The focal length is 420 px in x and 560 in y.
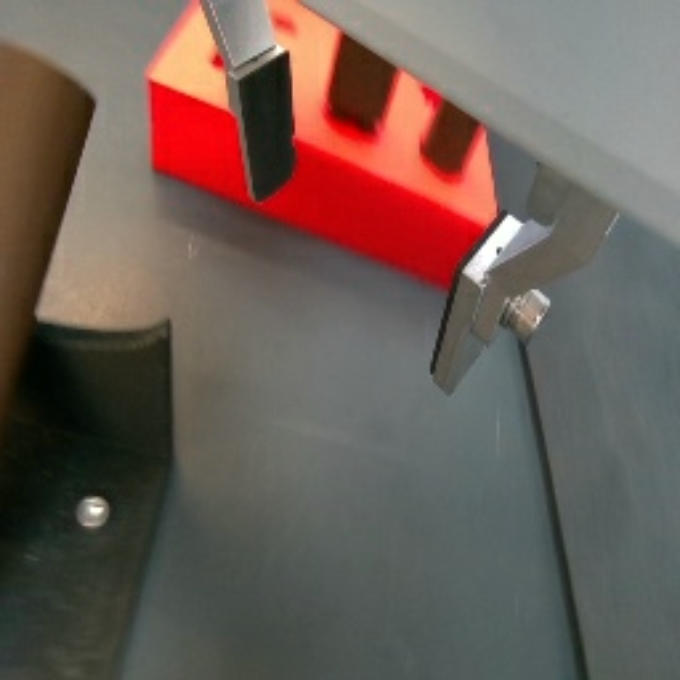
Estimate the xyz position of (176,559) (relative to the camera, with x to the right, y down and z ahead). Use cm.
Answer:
(-6.6, 7.0, 17.4)

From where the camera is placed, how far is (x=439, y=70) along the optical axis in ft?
0.240

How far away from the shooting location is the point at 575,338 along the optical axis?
0.893ft

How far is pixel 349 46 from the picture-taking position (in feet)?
0.795

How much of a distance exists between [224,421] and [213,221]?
0.110 metres

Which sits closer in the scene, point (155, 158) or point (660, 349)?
point (660, 349)

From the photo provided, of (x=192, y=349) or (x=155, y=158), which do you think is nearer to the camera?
(x=192, y=349)

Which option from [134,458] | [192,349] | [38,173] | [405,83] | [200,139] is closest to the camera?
[38,173]

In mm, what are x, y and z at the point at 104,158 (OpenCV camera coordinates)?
(-148, -89, 268)

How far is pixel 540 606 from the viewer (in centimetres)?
21.2

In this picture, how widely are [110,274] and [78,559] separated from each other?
0.387 ft

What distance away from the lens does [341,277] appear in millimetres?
280

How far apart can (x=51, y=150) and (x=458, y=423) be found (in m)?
0.221

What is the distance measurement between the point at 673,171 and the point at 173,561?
185 mm

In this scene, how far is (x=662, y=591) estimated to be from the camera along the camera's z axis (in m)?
0.193

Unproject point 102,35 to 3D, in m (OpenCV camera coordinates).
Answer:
(-0.184, -0.182, 0.327)

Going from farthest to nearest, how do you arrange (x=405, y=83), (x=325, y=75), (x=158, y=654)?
(x=405, y=83) > (x=325, y=75) > (x=158, y=654)

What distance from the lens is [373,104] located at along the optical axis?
0.260 meters

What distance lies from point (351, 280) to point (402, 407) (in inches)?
2.98

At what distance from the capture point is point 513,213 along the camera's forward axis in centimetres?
35.3

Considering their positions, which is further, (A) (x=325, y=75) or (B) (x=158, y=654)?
(A) (x=325, y=75)

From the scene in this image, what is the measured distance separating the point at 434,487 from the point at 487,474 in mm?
37

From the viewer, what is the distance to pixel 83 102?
0.130m
